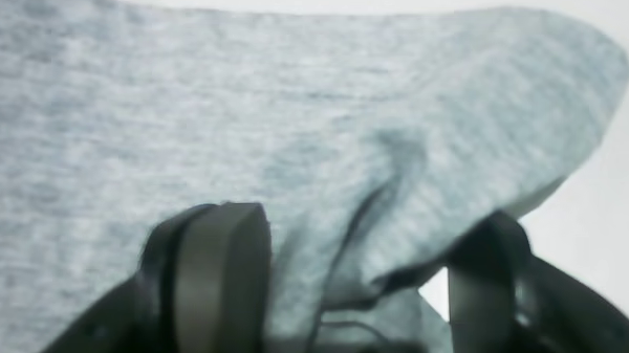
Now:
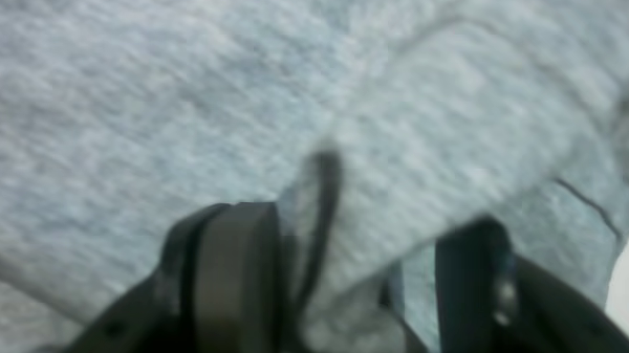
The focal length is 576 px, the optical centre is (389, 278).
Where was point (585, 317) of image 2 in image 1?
on the gripper
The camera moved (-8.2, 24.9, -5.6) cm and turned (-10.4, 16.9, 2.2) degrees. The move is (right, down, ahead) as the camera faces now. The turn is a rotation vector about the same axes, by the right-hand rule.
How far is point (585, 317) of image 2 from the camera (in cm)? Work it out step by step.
Same point in image 1: it moves with the camera, so can't triangulate
Depth by eye ≈ 8.0 cm
